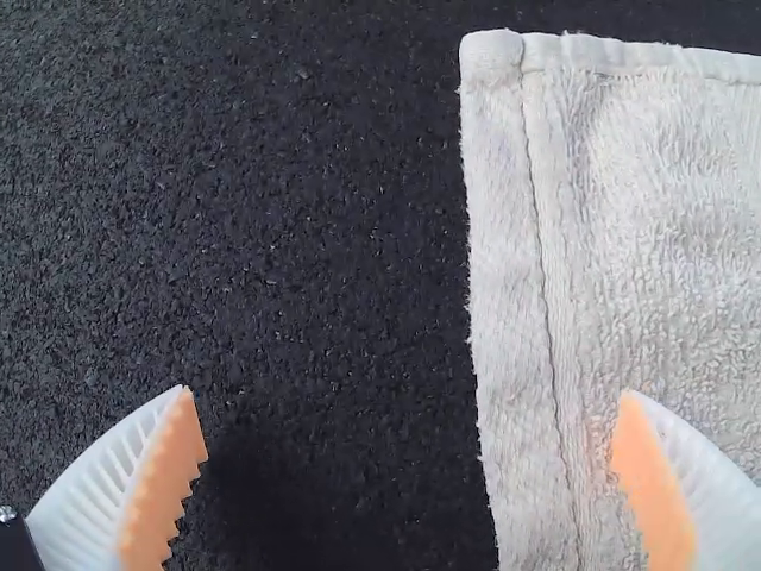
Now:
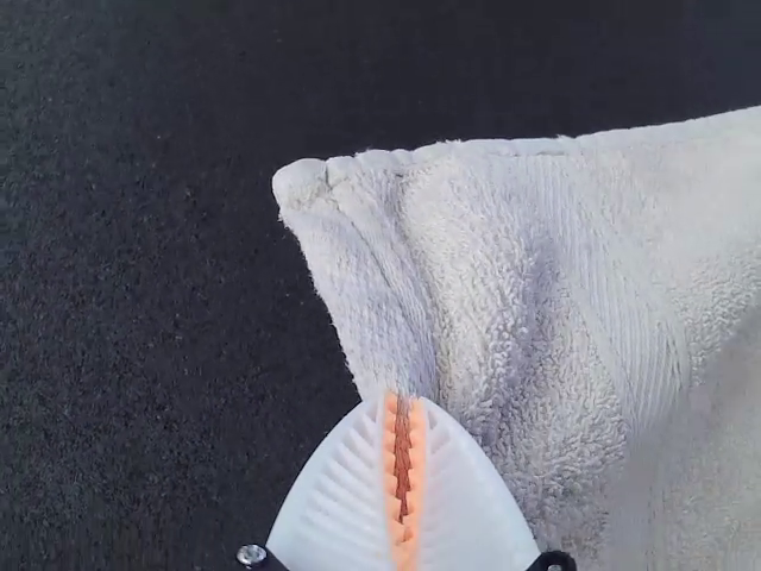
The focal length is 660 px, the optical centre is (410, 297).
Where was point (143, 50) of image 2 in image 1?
out of view
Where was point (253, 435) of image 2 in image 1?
[377, 445]
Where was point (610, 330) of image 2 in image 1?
out of view
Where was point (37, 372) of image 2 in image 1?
[53, 316]
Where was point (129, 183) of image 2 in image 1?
[215, 57]
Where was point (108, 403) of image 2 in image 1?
[152, 373]
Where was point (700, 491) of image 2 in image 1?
out of view
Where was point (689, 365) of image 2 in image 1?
out of view
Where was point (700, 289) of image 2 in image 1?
out of view
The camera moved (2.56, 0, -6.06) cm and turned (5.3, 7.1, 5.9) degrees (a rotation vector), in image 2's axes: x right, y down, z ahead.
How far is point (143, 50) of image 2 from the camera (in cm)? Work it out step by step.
Same point in image 1: out of view, so can't triangulate
Estimated depth ≈ 21.9 cm
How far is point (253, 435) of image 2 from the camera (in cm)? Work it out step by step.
Same point in image 1: (377, 445)
Lens distortion: small
With the camera's turn undone = (377, 445) rotated by (-5.3, -7.1, -5.9) degrees = (312, 520)
Parallax in y = 520 - 435 = 85 px
Pixels from centre = 520 - 297 = 223 px
Depth = (focal length × move down - pixels from centre × move ahead) / parallax = (660 × 0 - 223 × (-6.06)) / 85 = (0 - (-1351.38)) / 85 = 1351.38 / 85 = 15.9 cm
